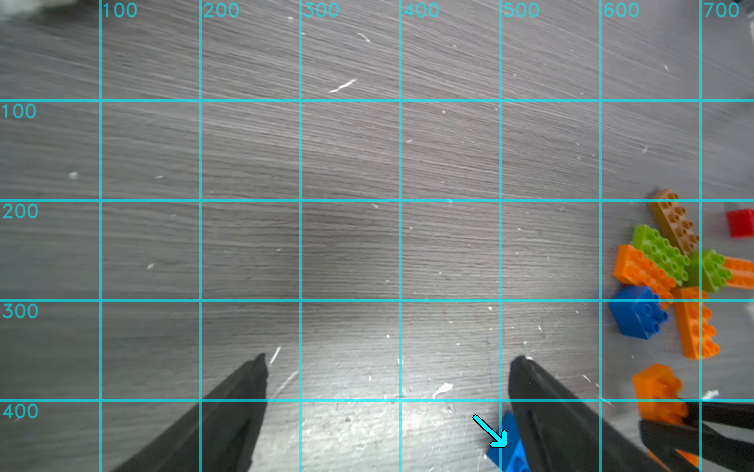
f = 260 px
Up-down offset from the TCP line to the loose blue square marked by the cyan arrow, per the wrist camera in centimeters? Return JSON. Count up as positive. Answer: {"up_cm": -11.6}
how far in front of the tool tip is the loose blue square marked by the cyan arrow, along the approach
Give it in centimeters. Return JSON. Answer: {"answer_cm": 3.6}
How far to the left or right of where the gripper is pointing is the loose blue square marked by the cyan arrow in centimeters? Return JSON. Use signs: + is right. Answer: {"right_cm": 8.4}
